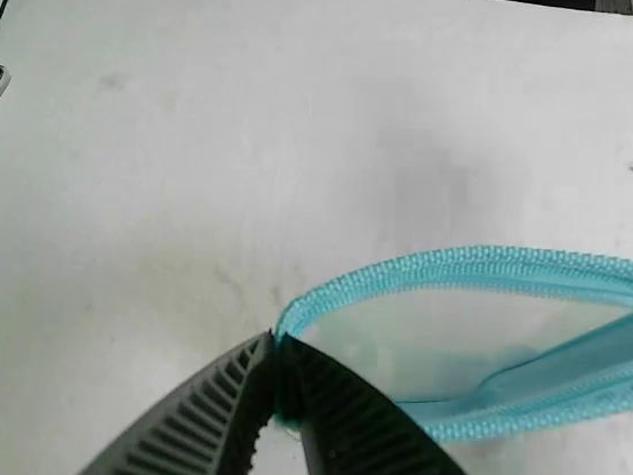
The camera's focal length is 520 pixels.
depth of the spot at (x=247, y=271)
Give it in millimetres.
299
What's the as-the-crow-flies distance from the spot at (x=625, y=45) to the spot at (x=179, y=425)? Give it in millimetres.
358
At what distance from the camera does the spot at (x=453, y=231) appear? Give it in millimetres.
309
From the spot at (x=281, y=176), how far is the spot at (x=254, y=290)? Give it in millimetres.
70
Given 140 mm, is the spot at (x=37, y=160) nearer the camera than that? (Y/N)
N
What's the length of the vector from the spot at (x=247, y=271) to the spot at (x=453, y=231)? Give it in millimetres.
122
